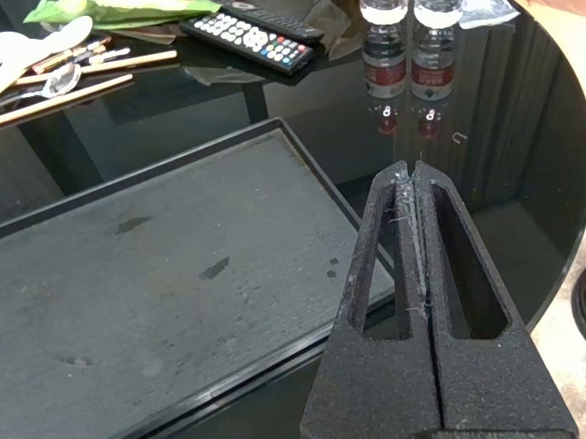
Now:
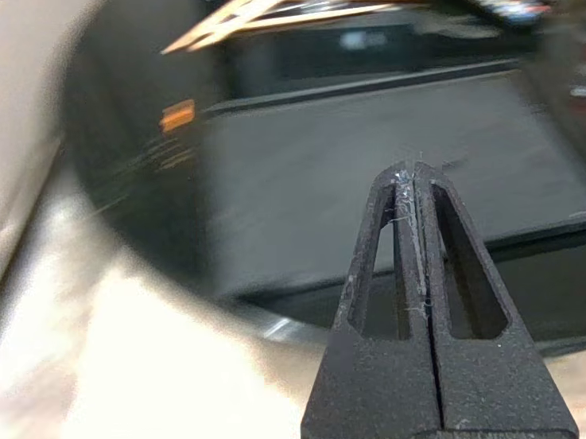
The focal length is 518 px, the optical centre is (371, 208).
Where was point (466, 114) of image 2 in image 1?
[230, 195]
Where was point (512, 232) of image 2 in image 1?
[289, 340]
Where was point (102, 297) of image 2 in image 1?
out of view
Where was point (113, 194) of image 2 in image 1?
out of view
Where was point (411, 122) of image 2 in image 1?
[167, 222]
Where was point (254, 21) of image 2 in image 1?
out of view
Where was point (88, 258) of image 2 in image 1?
out of view
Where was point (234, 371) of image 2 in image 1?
out of view
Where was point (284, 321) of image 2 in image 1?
out of view
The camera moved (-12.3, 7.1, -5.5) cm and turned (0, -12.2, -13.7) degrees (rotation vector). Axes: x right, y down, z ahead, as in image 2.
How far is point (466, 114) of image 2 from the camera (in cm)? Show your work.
Same point in image 1: (230, 195)
Lens distortion: small
Without the rotation = (230, 195) rotated by (0, 12.2, 13.7) degrees = (349, 176)
Disparity in x = 349 − 466 = -117 px
Pixels from centre = 349 − 371 = -22 px
Depth = (focal length × move right − pixels from centre × move ahead) / disparity = (518 × (-12.3) − (-22) × (-5.5)) / (-117) = (-6371.4 − 121) / (-117) = -6492.4 / (-117) = 55.5 cm
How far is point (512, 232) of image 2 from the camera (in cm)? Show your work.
Same point in image 1: (289, 340)
Lens distortion: small
Without the rotation = (289, 340) rotated by (0, 12.2, 13.7) degrees = (371, 328)
Disparity in x = 371 − 512 = -141 px
Pixels from centre = 371 − 371 = 0 px
Depth = (focal length × move right − pixels from centre × move ahead) / disparity = (518 × (-12.3) − 0 × (-5.5)) / (-141) = (-6371.4 − 0) / (-141) = -6371.4 / (-141) = 45.2 cm
